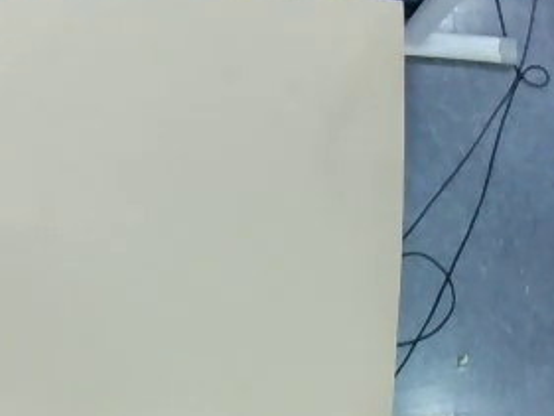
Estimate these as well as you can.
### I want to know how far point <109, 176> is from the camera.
0.624 m.

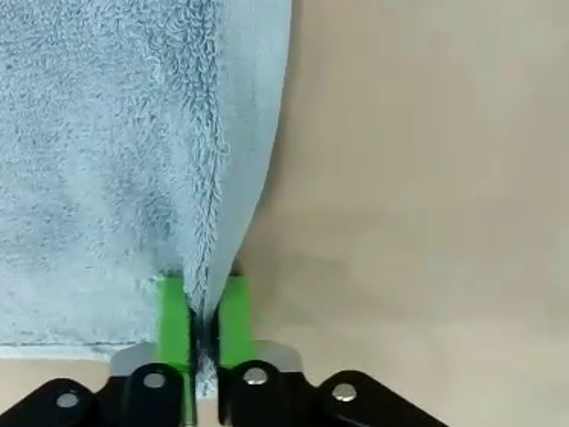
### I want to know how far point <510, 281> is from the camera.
0.159 m.

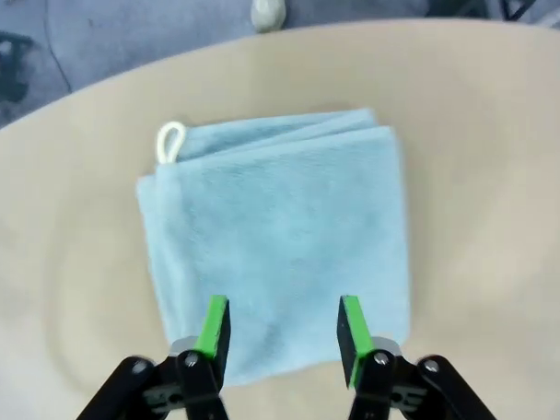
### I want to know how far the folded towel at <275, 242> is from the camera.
0.242 m.

